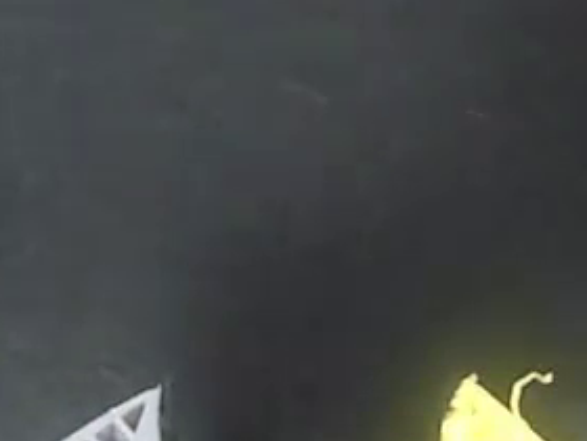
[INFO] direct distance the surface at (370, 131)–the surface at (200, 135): 2.6 centimetres.
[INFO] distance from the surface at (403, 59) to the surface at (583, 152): 3.1 centimetres.
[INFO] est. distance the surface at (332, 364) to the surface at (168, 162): 4.0 centimetres.
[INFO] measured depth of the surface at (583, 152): 15.0 centimetres.
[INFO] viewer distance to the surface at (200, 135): 14.4 centimetres.
